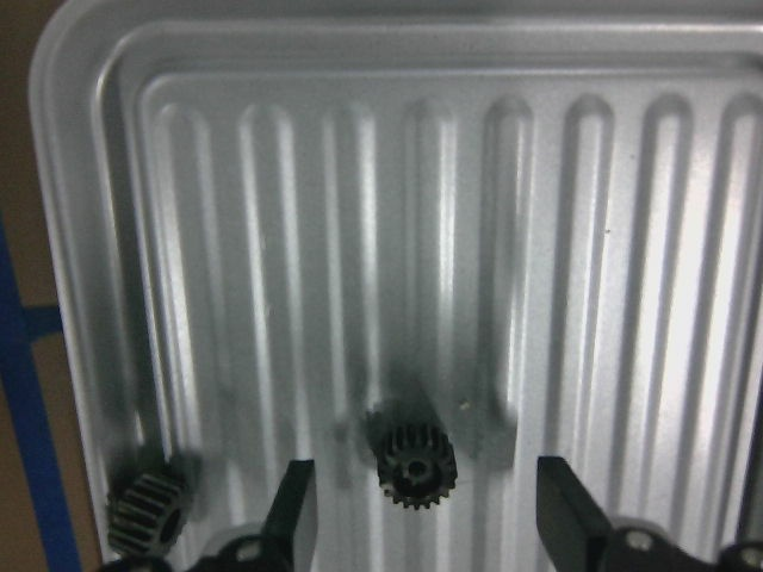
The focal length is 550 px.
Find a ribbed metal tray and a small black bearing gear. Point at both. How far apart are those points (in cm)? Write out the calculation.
Ribbed metal tray: at (318, 213), depth ≈ 14.4 cm
Small black bearing gear: at (417, 459), depth ≈ 15.1 cm
Offset across the image ≈ 7.1 cm
Depth offset = 15.1 - 14.4 = 0.7 cm
Distance = √(offset across the image² + depth offset²) = √(7.1² + 0.7²) = 7.1 cm
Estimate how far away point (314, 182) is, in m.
0.142
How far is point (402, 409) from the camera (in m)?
0.158
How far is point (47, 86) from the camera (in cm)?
12.3
